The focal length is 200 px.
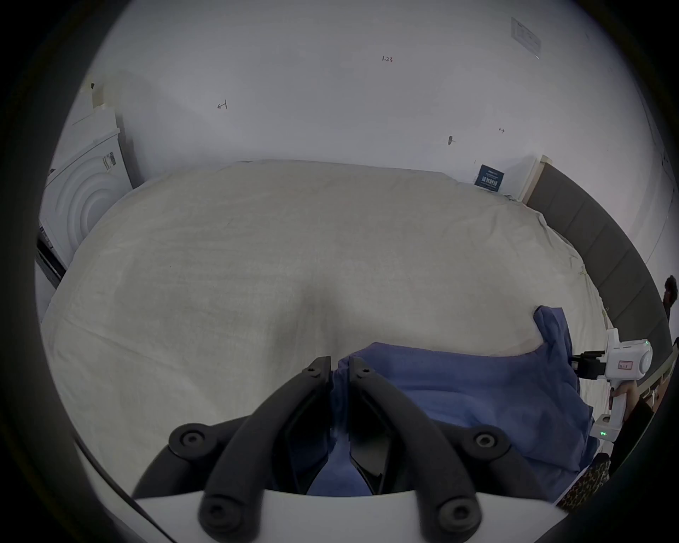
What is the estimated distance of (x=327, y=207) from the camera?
0.440 metres

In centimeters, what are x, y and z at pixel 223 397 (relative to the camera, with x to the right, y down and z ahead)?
(-13.3, 14.3, 17.4)

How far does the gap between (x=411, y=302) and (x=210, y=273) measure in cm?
32.2

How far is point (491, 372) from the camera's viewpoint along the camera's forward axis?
0.655ft

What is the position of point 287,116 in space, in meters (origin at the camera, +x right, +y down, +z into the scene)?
(-0.206, -0.615, 0.616)

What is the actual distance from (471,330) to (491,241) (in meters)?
0.316

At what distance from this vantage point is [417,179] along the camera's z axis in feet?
2.205

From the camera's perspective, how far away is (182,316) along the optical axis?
0.228 meters

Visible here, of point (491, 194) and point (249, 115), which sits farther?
point (491, 194)

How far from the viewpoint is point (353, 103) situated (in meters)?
0.590

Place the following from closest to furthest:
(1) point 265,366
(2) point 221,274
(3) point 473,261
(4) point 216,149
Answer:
(1) point 265,366
(2) point 221,274
(3) point 473,261
(4) point 216,149

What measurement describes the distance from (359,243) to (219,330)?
269mm

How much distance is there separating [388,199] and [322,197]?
0.572ft

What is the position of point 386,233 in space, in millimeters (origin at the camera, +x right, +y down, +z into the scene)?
(93, -78, 393)

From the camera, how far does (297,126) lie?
0.651 meters

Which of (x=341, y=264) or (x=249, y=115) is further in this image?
(x=249, y=115)

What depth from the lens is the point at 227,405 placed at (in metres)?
0.169

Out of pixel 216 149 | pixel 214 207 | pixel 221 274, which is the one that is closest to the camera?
pixel 221 274

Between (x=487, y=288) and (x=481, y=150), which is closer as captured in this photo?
(x=487, y=288)

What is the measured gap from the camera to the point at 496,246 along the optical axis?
0.424 metres

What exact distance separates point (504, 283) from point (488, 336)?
6.34 inches

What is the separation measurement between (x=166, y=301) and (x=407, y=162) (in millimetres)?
945

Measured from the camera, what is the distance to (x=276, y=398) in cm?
6.8
